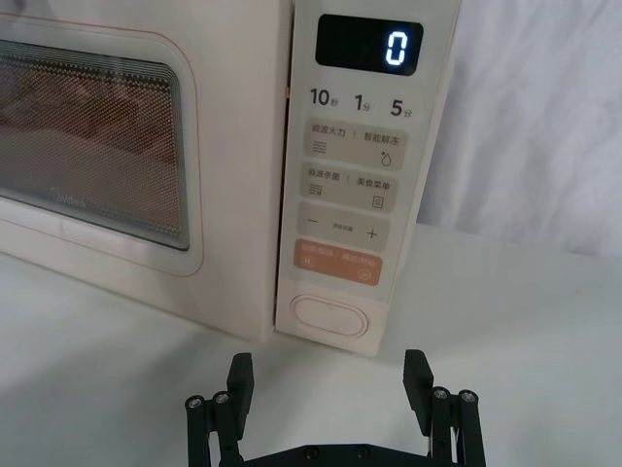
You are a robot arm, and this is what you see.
How much is the width of the button at column 360, row 231 (millimetres)? approximately 21 millimetres
Measure longest side of the button at column 360, row 231. Answer in millimetres. approximately 58 millimetres
What's the z-distance of the button at column 360, row 231 from the camera (millimetres)? approximately 237 millimetres
